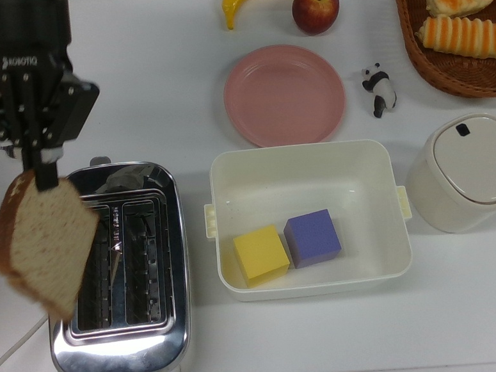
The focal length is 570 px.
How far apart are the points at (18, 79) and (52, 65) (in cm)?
4.1
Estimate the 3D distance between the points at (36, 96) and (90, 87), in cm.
4.7
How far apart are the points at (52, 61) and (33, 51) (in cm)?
2.1
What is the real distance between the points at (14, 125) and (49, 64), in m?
0.069
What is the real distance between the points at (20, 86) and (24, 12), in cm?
6.3
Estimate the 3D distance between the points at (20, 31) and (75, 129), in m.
0.093
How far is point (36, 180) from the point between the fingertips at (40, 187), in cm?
1.6
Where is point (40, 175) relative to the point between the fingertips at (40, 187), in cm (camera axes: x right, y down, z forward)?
0.5, -1.2, -1.5
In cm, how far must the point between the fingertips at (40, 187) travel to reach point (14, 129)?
5.8
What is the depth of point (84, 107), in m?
0.486
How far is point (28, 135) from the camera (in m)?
0.511
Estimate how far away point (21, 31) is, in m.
0.458
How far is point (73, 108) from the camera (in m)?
0.473
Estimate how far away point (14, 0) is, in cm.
45.5
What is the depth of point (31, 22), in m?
0.460
